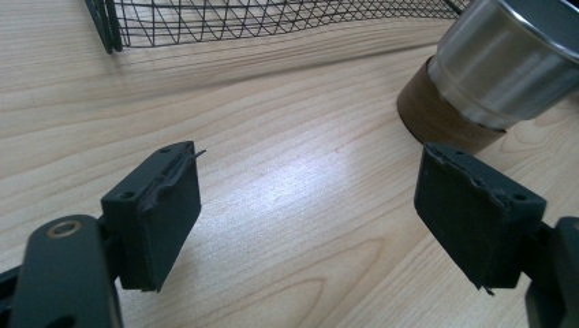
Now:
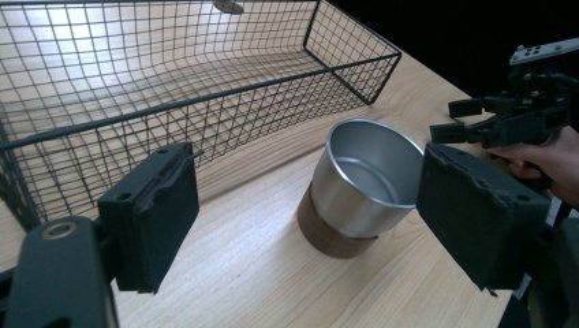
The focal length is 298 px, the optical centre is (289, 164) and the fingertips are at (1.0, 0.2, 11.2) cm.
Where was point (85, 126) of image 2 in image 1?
out of view
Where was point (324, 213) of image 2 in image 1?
[452, 88]
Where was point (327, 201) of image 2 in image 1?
[470, 65]
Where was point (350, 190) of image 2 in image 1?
[521, 36]
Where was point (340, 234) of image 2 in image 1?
[463, 118]
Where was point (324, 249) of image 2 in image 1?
[433, 141]
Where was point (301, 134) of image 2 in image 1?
[396, 30]
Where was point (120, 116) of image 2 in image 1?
out of view
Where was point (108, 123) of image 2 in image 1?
out of view
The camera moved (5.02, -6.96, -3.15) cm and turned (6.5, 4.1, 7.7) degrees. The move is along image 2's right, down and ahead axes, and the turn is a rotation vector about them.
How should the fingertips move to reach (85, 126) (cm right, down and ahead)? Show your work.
In image 1: out of view, so can't triangulate
Estimated depth ≈ 15.1 cm
Right of the camera ≈ -10.5 cm
Down from the camera ≈ -1.9 cm
Offset = (right, down, depth) − fingertips = (-10.5, -1.9, 15.1) − (1.0, 0.2, 11.2) = (-11.5, -2.1, 3.9) cm
Between the fingers? no
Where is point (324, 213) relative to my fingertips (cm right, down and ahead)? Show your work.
In image 1: (452, 88)
Lens distortion: small
Without the rotation = (452, 88) rotated by (-6.5, -4.1, -7.7) degrees = (413, 107)
Shift in y = 107 − 213 = -106 px
Pixels from centre = 107 − 164 = -57 px
Depth = (focal length × move down − pixels from centre × move ahead) / shift = (298 × (-6.96) − (-57) × (-3.15)) / (-106) = (-2074.08 − 179.55) / (-106) = -2253.63 / (-106) = 21.3 cm
Right of the camera = (x − centre x) × depth / focal length = (324 − 289) × 21.3 / 298 = 2.5 cm
Down from the camera = (y − centre y) × depth / focal length = (213 − 164) × 21.3 / 298 = 3.5 cm
Offset = (right, down, depth) − fingertips = (2.5, 3.5, 21.3) − (1.0, 0.2, 11.2) = (1.5, 3.3, 10.1) cm
Between the fingers? no
